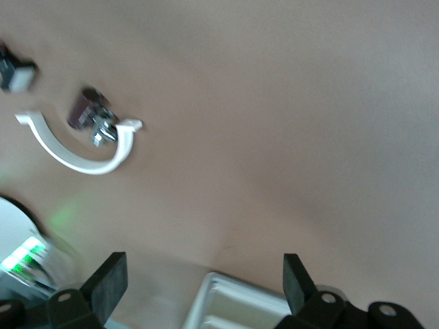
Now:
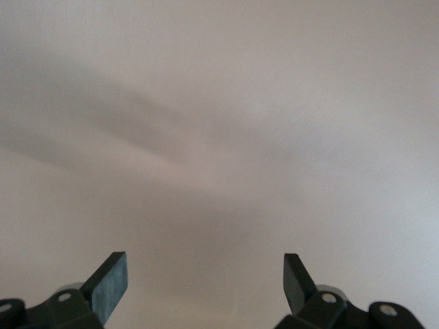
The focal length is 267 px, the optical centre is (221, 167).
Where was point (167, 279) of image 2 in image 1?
[304, 135]
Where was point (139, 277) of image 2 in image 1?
[282, 126]
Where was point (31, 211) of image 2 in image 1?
[224, 37]
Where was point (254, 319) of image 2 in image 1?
[364, 204]
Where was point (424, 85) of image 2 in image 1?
out of view
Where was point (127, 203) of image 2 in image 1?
[300, 47]
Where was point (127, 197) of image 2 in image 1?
[303, 41]
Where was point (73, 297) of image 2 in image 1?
on the gripper
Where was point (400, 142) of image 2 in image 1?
out of view
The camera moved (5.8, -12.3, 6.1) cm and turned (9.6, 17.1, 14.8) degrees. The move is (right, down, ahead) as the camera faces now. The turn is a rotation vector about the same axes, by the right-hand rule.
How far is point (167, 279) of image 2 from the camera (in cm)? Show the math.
Match in image 1: (304, 135)
Lens distortion: small
Corrected for the turn = (304, 135) rotated by (-9.6, -17.1, -14.8) degrees = (217, 171)
Shift in y = 171 - 279 = -108 px
Pixels from centre = 171 - 167 = 4 px
Depth = (focal length * move down - pixels from centre * move ahead) / shift = (267 * (-12.3) - 4 * 6.1) / (-108) = (-3284.1 - 24.4) / (-108) = -3308.5 / (-108) = 30.6 cm
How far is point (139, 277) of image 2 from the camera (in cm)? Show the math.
Match in image 1: (282, 126)
Lens distortion: small
Corrected for the turn = (282, 126) rotated by (-9.6, -17.1, -14.8) degrees = (195, 168)
Shift in y = 168 - 277 = -109 px
Pixels from centre = 168 - 167 = 1 px
Depth = (focal length * move down - pixels from centre * move ahead) / shift = (267 * (-12.3) - 1 * 6.1) / (-109) = (-3284.1 - 6.1) / (-109) = -3290.2 / (-109) = 30.2 cm
